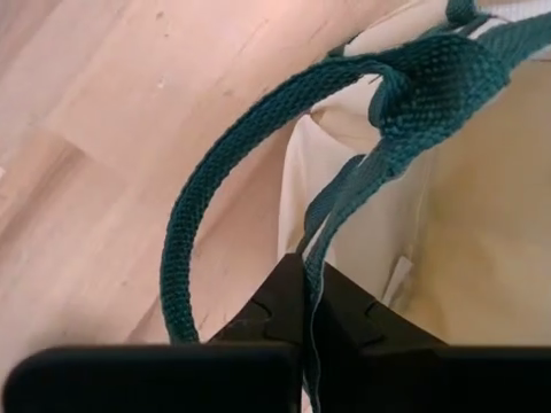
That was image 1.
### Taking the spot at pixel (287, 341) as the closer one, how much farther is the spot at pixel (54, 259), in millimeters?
The spot at pixel (54, 259) is farther by 116 mm.

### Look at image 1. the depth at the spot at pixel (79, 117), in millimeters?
I'd say 166 mm.

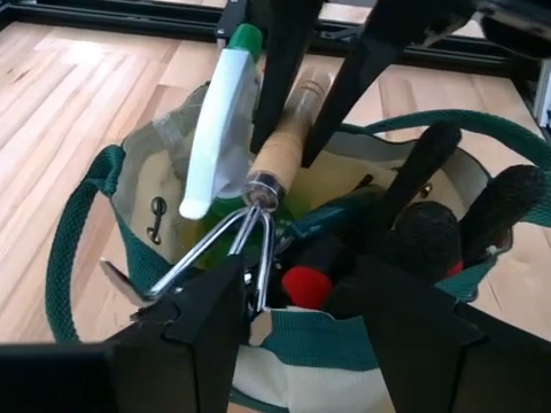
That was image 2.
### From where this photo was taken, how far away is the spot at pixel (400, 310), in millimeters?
77 mm or so.

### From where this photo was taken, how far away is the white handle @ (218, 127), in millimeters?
Around 163 mm.

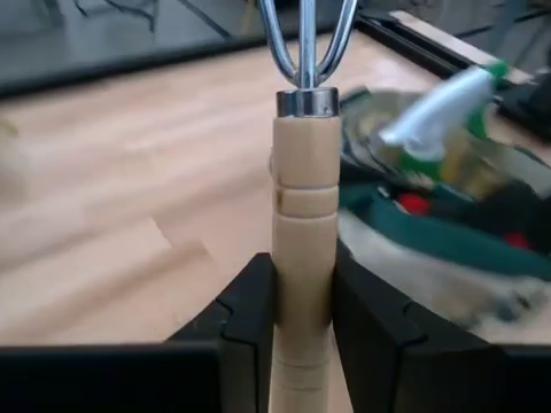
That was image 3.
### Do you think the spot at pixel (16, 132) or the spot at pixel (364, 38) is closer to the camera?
The spot at pixel (16, 132) is nearer.

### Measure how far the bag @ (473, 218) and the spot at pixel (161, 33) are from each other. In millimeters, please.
The distance is about 2542 mm.

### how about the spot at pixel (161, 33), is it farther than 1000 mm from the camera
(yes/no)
yes

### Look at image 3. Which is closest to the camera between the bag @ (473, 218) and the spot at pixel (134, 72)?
The bag @ (473, 218), it seems.

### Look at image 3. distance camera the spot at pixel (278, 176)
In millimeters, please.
Maybe 92 mm.

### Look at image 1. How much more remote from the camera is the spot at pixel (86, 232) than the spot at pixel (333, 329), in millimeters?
Roughly 110 mm farther from the camera.

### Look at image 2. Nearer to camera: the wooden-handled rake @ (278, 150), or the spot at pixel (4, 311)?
The wooden-handled rake @ (278, 150) sits closer.

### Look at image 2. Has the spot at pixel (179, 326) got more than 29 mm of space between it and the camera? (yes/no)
yes

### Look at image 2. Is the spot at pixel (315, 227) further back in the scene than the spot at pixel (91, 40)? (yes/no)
no

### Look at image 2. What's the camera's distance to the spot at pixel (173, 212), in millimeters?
Approximately 184 mm.

